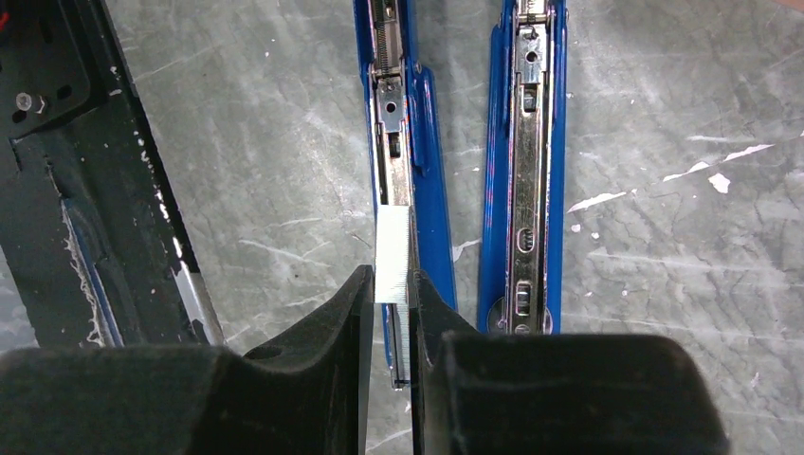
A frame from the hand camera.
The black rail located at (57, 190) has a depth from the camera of twenty-four centimetres.
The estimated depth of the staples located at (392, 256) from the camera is fourteen centimetres.
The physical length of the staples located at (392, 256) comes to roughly three centimetres.
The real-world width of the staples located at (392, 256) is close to one centimetre.
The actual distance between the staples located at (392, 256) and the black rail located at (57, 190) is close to twenty-two centimetres.
